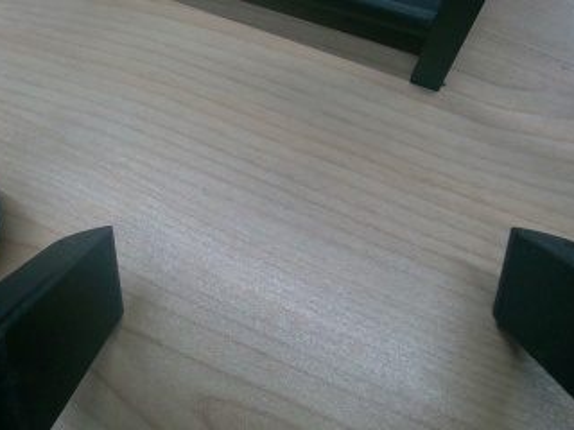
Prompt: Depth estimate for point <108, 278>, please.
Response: 0.075 metres

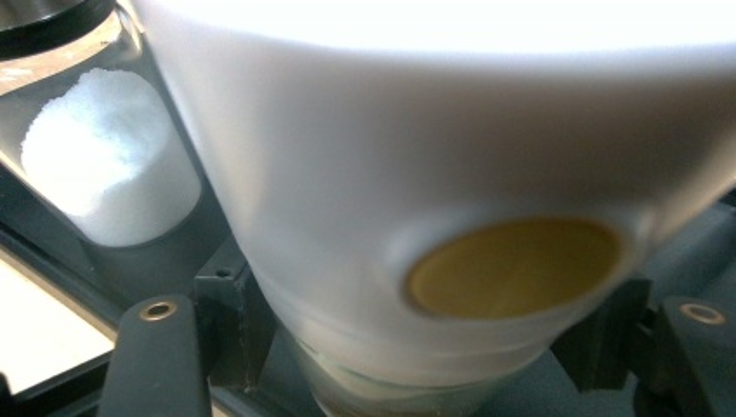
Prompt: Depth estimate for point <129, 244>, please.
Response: 0.174 metres

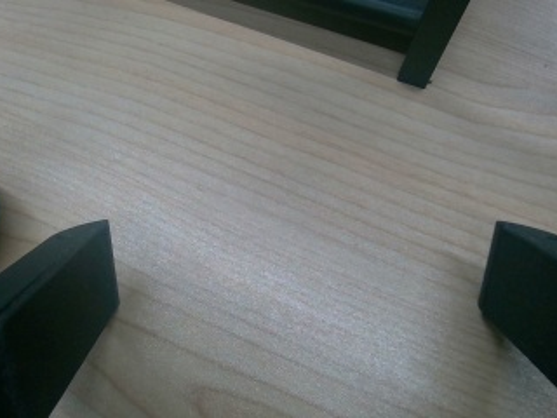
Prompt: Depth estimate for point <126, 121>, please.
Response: 0.127 metres

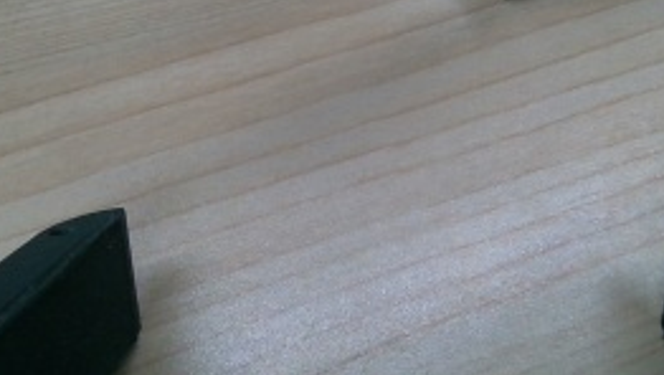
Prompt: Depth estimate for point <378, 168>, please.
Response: 0.090 metres

